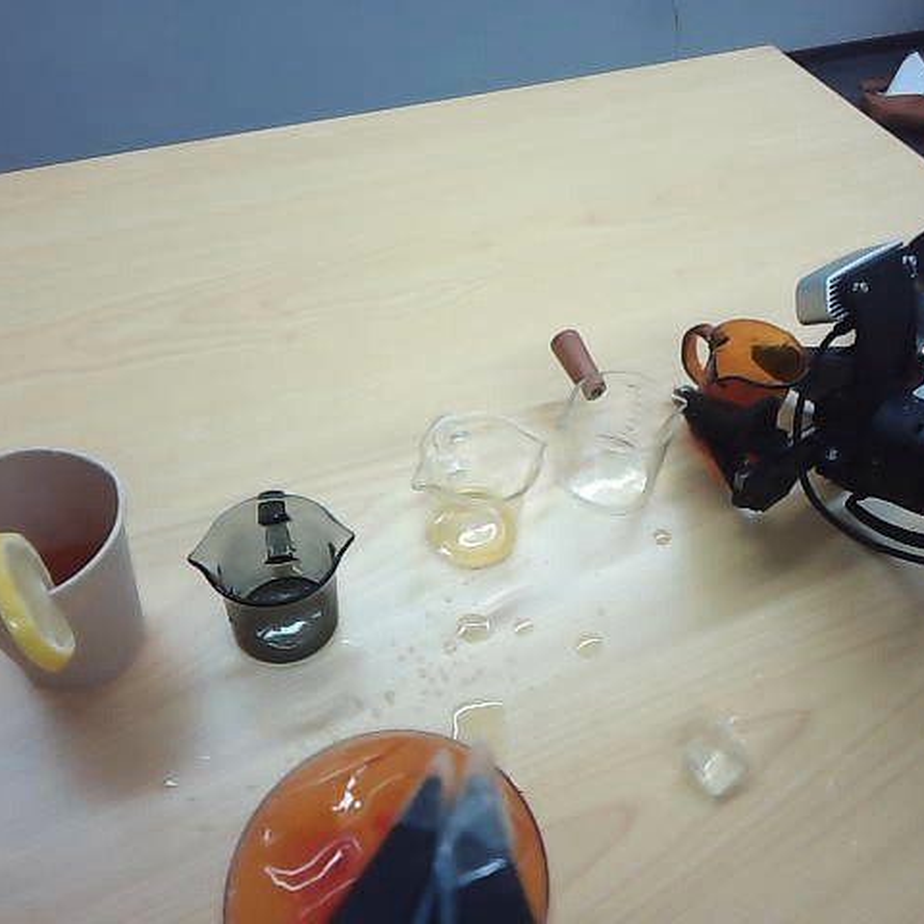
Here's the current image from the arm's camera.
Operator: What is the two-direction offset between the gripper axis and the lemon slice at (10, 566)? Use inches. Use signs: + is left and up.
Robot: [+6.7, -3.7]
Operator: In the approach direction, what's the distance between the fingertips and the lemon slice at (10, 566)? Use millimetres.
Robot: 177
